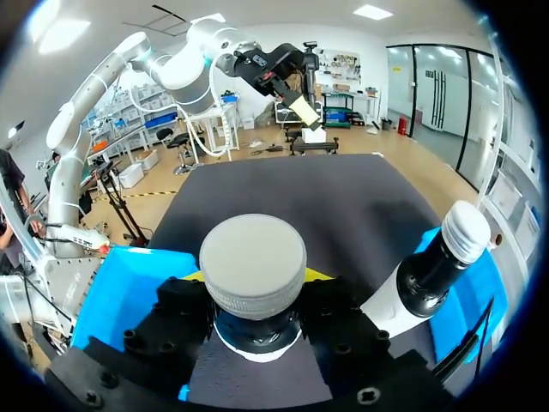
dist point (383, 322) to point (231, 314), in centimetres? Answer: 14.2
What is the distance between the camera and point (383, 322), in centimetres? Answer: 11.0
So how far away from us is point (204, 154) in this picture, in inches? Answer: 106.4
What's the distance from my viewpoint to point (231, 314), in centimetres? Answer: 7.3
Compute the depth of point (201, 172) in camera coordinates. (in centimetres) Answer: 55.4
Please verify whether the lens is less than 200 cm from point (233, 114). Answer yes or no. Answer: No.
